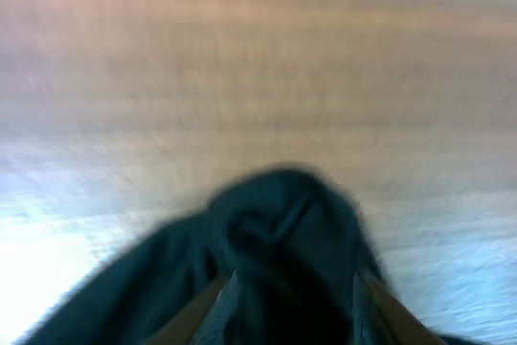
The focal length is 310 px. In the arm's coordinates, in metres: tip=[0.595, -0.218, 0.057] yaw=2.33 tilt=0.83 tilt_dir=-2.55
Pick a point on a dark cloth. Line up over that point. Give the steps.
Dark cloth: pixel (274, 234)
Spot straight below the gripper: (276, 285)
Offset right in the picture ~ -0.001 m
Offset up in the picture ~ 0.023 m
Picture right, in the arm's axes = (cos(yaw), sin(yaw)) = (cos(2.33), sin(2.33)) = (-0.688, 0.725)
Picture up, in the arm's axes = (-sin(yaw), cos(yaw)) = (-0.725, -0.688)
Move = offset right * picture right + offset up * picture up = -0.001 * (-0.688, 0.725) + 0.023 * (-0.725, -0.688) = (-0.016, -0.017) m
New position = tip + move = (0.595, -0.218) + (-0.016, -0.017) = (0.579, -0.235) m
Distance to move = sqrt((-0.016)**2 + (-0.017)**2) = 0.023 m
Lined up before the move (within 0.02 m)? 0.023 >= 0.02, so no
